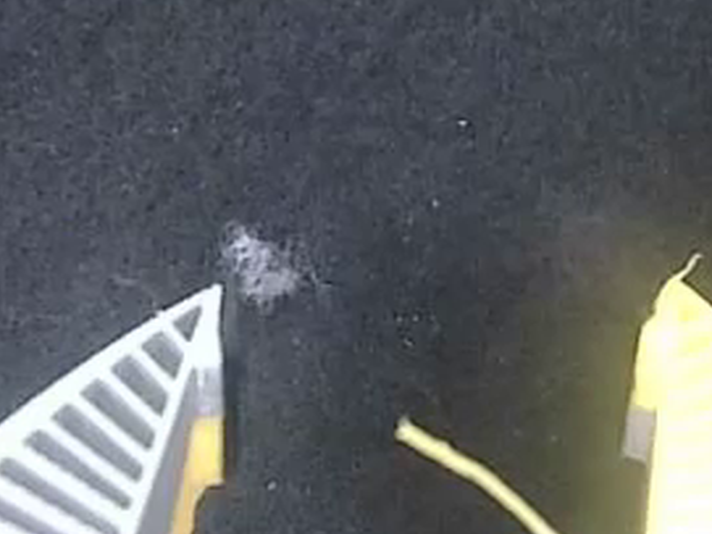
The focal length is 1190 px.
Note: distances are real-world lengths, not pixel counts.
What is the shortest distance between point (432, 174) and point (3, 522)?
3.81 inches

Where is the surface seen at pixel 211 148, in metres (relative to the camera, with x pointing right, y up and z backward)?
(-0.021, 0.017, -0.175)

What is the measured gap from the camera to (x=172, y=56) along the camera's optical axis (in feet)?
0.57

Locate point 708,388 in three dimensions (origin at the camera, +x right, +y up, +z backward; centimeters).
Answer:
(3.3, -1.1, -11.5)

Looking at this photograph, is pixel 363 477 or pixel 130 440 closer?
pixel 130 440

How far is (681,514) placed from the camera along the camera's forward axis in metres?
0.10

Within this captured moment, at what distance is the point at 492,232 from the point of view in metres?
0.18

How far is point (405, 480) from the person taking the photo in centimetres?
17.9

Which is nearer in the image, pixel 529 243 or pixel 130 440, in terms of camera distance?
pixel 130 440

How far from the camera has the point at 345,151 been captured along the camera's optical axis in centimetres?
17.8

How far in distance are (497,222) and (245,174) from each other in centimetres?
3.9

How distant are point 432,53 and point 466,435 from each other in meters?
0.06

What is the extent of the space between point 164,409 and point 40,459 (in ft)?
0.04

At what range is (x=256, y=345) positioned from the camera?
17.6cm

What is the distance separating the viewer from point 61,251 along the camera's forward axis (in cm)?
17.3

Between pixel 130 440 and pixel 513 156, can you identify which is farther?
pixel 513 156

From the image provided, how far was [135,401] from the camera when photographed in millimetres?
114

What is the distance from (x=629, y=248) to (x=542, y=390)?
0.083 ft

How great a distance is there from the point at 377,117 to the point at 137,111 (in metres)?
0.04

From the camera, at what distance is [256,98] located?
0.18 meters

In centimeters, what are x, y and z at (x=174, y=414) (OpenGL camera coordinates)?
(-1.7, -1.4, -11.2)
